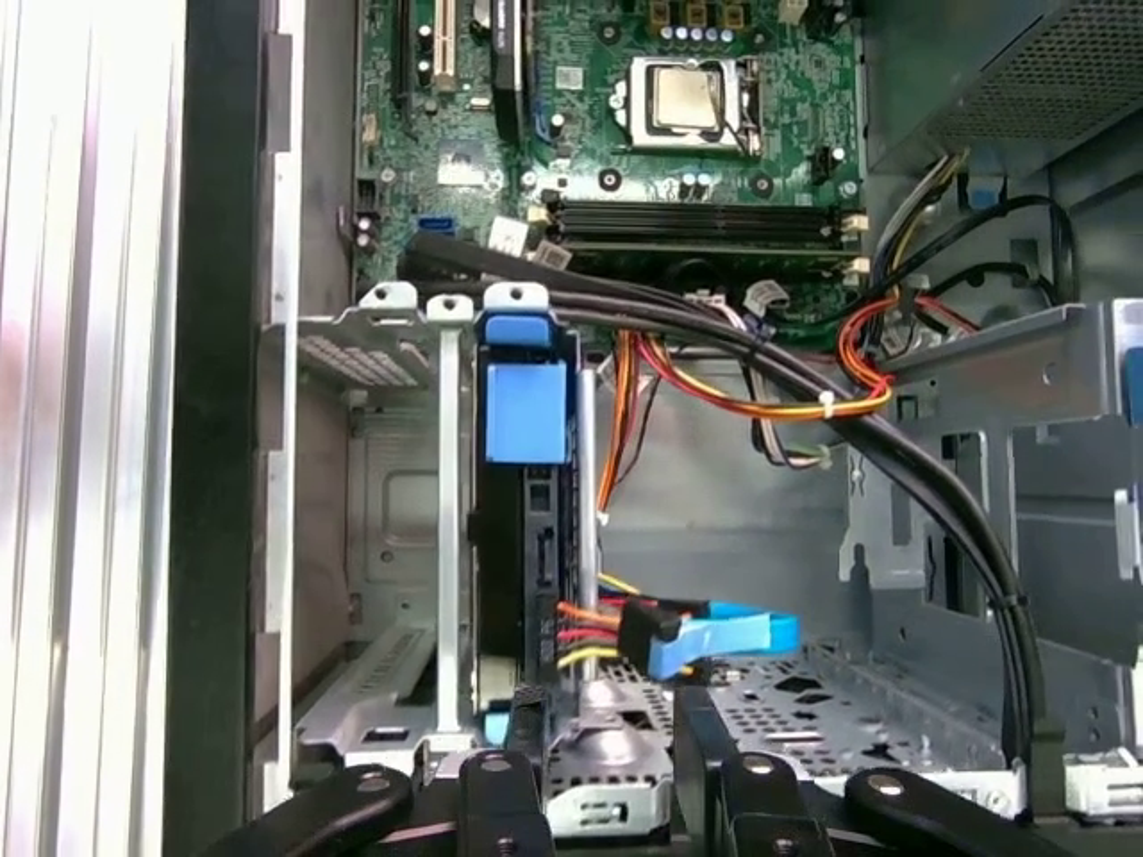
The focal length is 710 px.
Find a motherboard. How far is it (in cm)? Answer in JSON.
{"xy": [645, 141], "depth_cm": 33.7}
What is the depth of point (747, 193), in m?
0.343
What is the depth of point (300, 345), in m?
0.223
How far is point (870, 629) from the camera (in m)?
0.348
